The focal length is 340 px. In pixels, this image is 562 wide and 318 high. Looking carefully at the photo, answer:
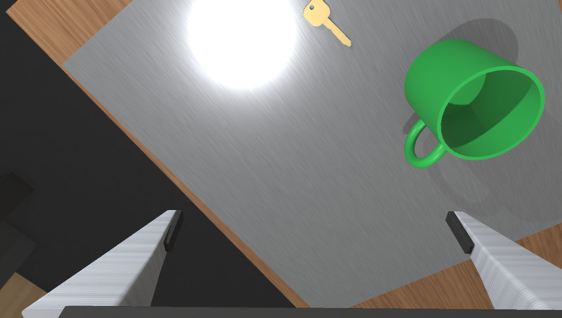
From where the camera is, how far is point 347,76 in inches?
13.42

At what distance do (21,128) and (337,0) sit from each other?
133.4cm

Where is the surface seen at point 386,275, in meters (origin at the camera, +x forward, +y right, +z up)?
(0.495, 0.153, -0.169)

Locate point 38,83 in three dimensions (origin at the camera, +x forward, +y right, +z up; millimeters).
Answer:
(1131, -803, 249)

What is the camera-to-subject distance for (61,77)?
44.03 inches

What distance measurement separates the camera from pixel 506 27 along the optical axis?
0.316m

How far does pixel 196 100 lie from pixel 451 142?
0.249 m

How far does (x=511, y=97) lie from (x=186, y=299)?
174.2cm

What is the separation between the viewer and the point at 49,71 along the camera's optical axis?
1109mm

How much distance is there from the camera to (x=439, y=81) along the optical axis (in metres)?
0.279

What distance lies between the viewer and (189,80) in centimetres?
34.4

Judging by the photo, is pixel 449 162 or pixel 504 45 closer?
pixel 504 45

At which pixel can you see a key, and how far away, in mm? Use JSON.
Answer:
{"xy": [322, 18], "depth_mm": 309}

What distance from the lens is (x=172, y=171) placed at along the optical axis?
401 mm

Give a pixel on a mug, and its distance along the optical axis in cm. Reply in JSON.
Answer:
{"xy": [475, 108], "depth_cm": 34.0}

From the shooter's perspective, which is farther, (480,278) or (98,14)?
(480,278)

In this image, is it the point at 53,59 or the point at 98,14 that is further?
the point at 53,59

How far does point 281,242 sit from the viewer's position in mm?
461

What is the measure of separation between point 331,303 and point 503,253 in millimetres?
476
